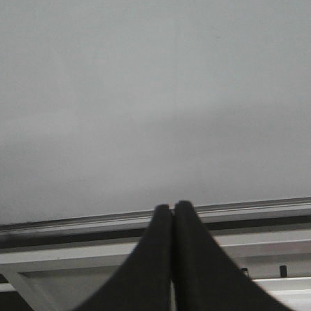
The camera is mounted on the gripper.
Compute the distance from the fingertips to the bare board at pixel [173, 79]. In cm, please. 13.7 cm
